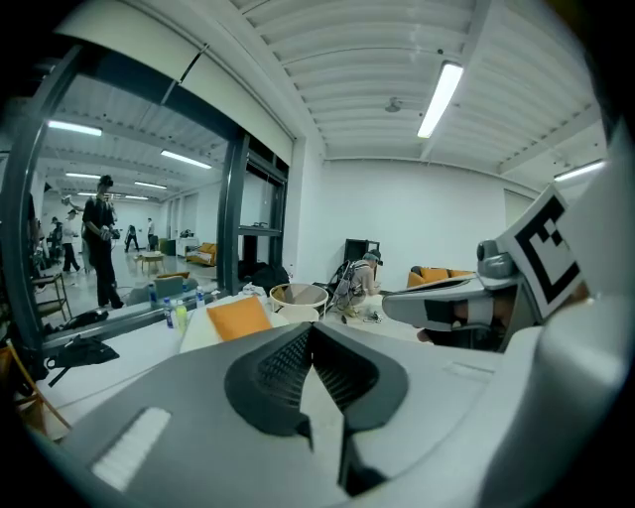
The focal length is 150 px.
What's the distance to the point at (259, 163) from the camera position? Round it.
5ft
Work out how much farther the point at (401, 221) lies from the camera than the point at (301, 197) does. Round it.
2ft
How far would I have to move to get from the point at (386, 176) to the point at (301, 197) in a straight line? Round it.
6ft
Need depth of the point at (203, 165) from the camera. Round it.
8ft
Can you see whether the point at (386, 176) or the point at (257, 277) is farther from the camera?
The point at (386, 176)
If you measured straight from the point at (401, 221) to the point at (203, 165) with a ruler, what would you get? Round it.
14ft
